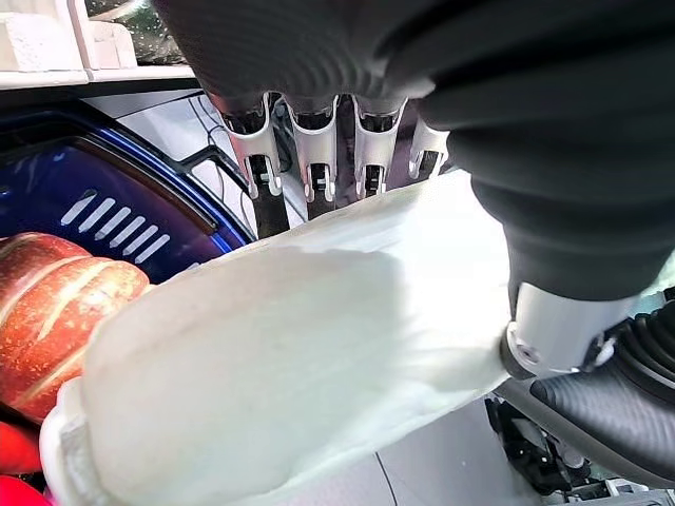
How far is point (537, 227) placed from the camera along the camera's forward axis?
0.064m

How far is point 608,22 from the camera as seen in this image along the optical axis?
0.124 feet

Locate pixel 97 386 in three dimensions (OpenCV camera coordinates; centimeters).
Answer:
(-7.8, 3.6, 10.7)

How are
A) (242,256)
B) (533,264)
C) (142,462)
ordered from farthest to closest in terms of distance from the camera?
(242,256)
(142,462)
(533,264)

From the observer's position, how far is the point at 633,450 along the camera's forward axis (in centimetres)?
13.9

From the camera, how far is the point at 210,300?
0.358 ft

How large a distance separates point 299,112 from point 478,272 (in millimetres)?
86

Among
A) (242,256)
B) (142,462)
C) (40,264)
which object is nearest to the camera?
(142,462)

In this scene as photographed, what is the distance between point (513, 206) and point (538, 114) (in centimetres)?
1.9

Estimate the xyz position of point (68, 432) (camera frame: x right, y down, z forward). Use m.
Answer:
(-0.089, 0.052, 0.107)

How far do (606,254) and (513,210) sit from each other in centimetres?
1.8

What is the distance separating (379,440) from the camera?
0.111 metres

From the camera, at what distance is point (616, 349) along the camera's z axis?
0.153m

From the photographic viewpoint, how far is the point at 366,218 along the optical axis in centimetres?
12.8

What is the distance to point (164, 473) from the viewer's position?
102mm

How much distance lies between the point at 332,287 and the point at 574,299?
0.071 m

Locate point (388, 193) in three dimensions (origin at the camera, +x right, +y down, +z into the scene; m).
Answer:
(0.018, -0.032, 0.135)

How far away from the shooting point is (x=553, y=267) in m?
0.070

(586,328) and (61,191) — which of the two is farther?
(61,191)

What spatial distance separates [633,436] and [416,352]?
0.109m

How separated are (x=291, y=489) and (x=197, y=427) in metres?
0.038

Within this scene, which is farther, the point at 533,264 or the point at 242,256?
the point at 242,256

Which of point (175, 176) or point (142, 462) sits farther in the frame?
point (175, 176)
